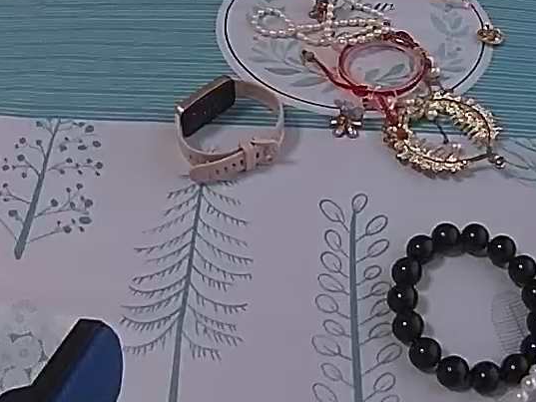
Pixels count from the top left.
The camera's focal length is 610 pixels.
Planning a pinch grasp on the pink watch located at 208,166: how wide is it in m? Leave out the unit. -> 0.067
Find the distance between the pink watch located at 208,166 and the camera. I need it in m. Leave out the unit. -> 0.332
